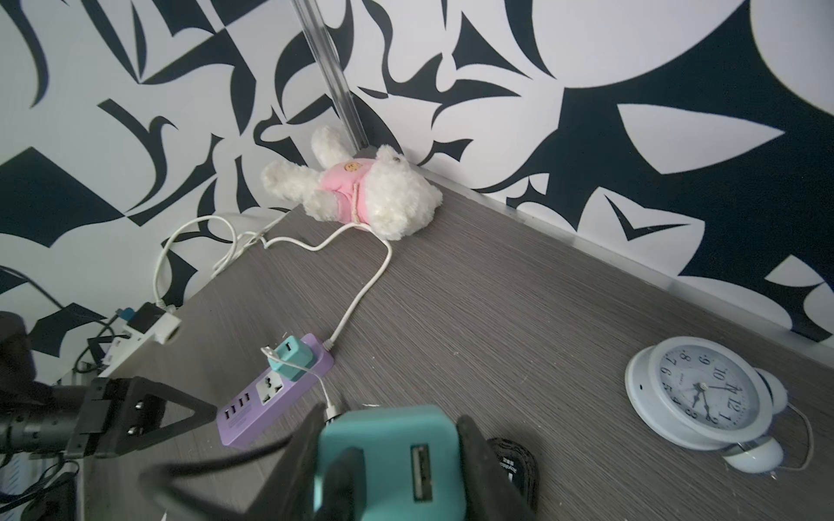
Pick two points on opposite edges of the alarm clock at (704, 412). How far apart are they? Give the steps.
Real size ≈ 8.8 cm
Edges: (690, 448), (729, 350)
Apparent size = sqrt((729 - 690)^2 + (448 - 350)^2) = 105 px
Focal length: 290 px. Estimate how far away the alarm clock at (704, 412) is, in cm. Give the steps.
Depth = focal length * real size / apparent size = 290 * 8.8 / 105 = 24.3 cm
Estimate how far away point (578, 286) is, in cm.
37.8
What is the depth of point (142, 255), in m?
0.546
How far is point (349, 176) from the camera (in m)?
0.483
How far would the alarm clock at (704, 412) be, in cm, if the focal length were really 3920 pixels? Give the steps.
Depth = focal length * real size / apparent size = 3920 * 8.8 / 105 = 328.5 cm
